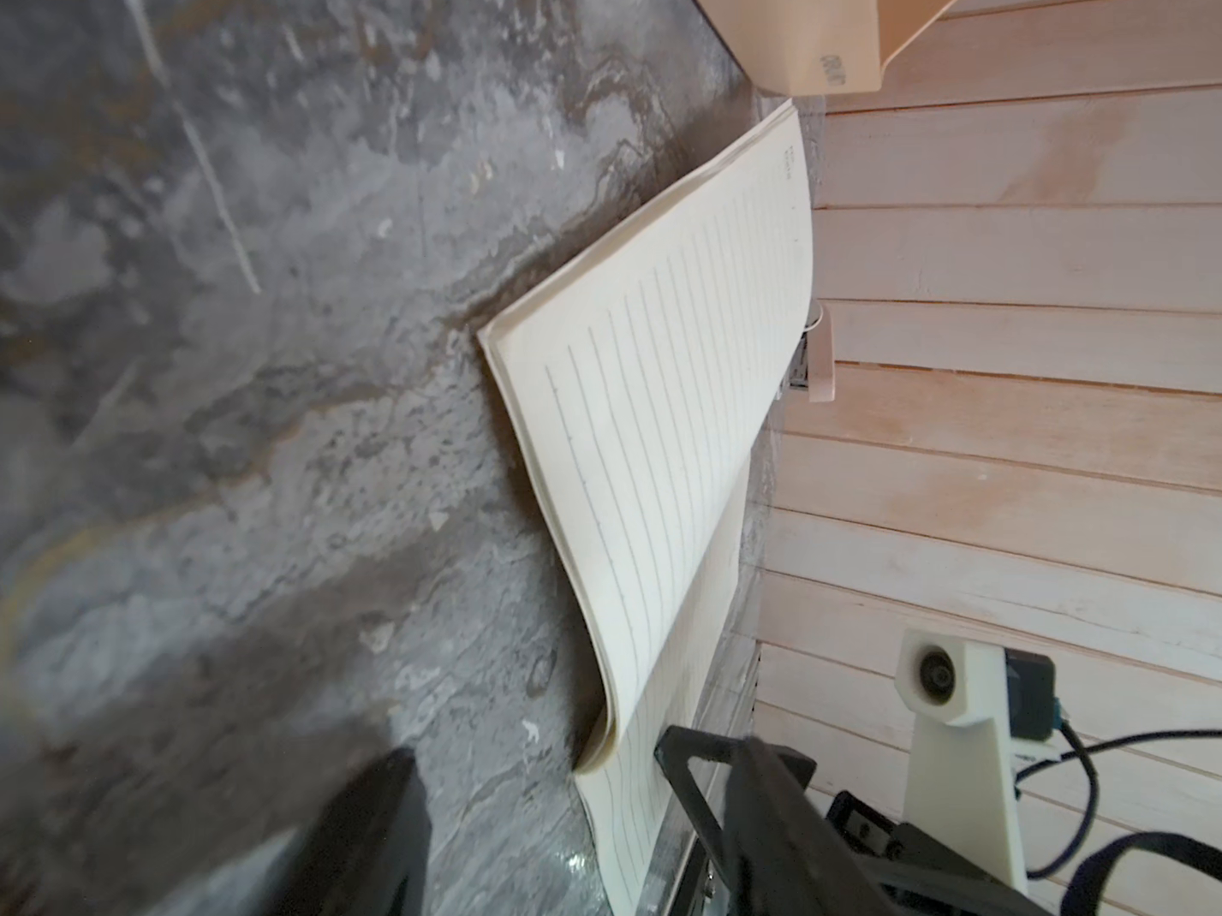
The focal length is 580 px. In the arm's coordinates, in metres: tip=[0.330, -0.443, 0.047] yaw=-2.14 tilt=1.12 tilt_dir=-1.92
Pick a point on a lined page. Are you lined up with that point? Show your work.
Lined page: pixel (623, 788)
Where the gripper would land if lowered vertically: (445, 710)
Gap right in the picture ≈ 0.091 m
Gap up in the picture ≈ -0.098 m
Picture right, in the arm's axes = (cos(yaw), sin(yaw)) = (cos(-2.14), sin(-2.14)) = (-0.539, -0.842)
Picture up, in the arm's axes = (-sin(yaw), cos(yaw)) = (0.842, -0.539)
Move = gap right * picture right + gap up * picture up = 0.091 * (-0.539, -0.842) + (-0.098) * (0.842, -0.539) = (-0.132, -0.024) m
Goal = tip + move = (0.330, -0.443) + (-0.132, -0.024) = (0.198, -0.467) m
Length of the move = sqrt((-0.132)^2 + (-0.024)^2) = 0.134 m
Lined up (within 0.02 m)? 0.134 >= 0.02, so no
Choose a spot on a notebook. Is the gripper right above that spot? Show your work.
Notebook: pixel (640, 353)
Where the gripper would land if lowered vertically: (445, 710)
Gap right in the picture ≈ 0.062 m
Gap up in the picture ≈ 0.055 m
Picture right, in the arm's axes = (cos(yaw), sin(yaw)) = (cos(-2.14), sin(-2.14)) = (-0.539, -0.842)
Picture up, in the arm's axes = (-sin(yaw), cos(yaw)) = (0.842, -0.539)
Move = gap right * picture right + gap up * picture up = 0.062 * (-0.539, -0.842) + 0.055 * (0.842, -0.539) = (0.013, -0.082) m
Goal = tip + move = (0.330, -0.443) + (0.013, -0.082) = (0.343, -0.525) m
Length of the move = sqrt(0.013^2 + (-0.082)^2) = 0.083 m
Lined up (within 0.02 m)? 0.083 >= 0.02, so no
